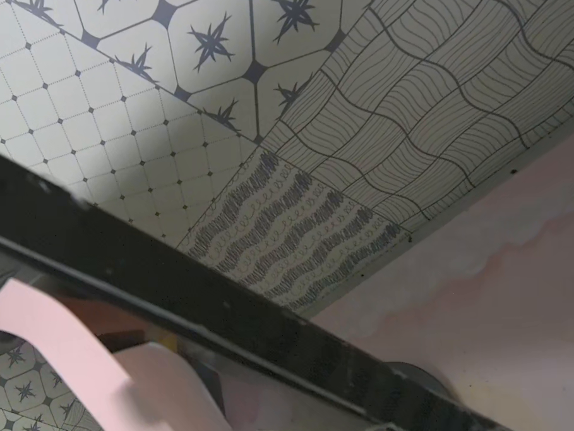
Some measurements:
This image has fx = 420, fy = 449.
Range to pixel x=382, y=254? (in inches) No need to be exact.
27 in or so.
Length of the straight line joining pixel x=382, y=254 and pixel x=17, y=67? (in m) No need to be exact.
0.56 m
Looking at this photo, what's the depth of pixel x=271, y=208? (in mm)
Looks like 620 mm.
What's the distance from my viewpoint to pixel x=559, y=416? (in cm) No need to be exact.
Approximately 44 cm.
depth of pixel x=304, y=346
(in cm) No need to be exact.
The depth is 10 cm.
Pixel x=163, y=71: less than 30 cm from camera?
No
